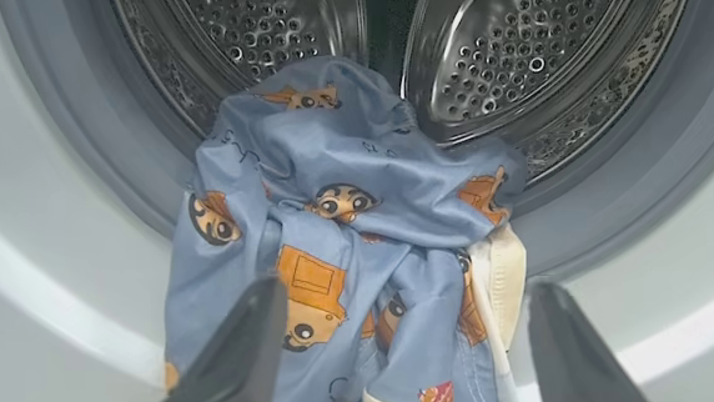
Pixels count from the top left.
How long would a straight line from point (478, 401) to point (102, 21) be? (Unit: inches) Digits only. 10.1
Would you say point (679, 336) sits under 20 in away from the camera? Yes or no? yes
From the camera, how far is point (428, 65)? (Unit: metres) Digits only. 0.597
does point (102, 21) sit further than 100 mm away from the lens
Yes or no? yes
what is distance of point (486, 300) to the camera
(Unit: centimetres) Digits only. 31.4
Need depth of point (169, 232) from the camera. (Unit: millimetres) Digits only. 322
